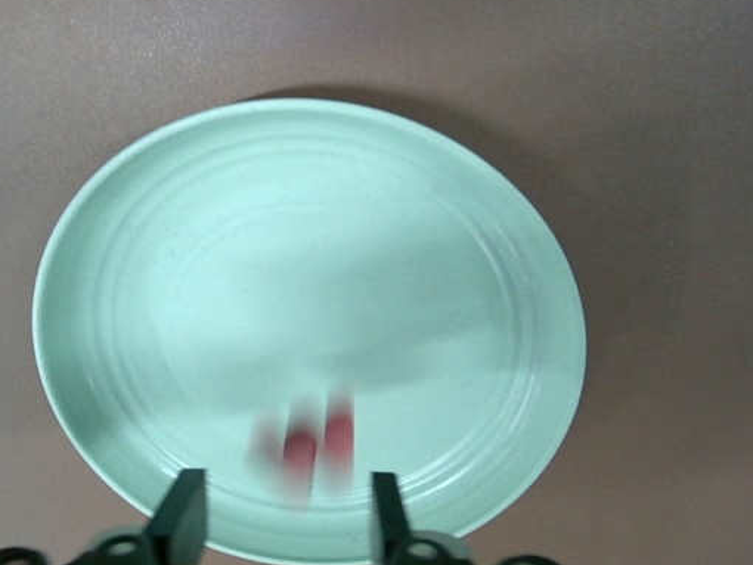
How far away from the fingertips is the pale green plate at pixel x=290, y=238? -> 9.5 centimeters.
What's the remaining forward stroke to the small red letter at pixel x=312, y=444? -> 8.1 centimeters forward.
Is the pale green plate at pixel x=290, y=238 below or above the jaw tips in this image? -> Above.
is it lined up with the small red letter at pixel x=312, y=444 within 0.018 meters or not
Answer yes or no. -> yes
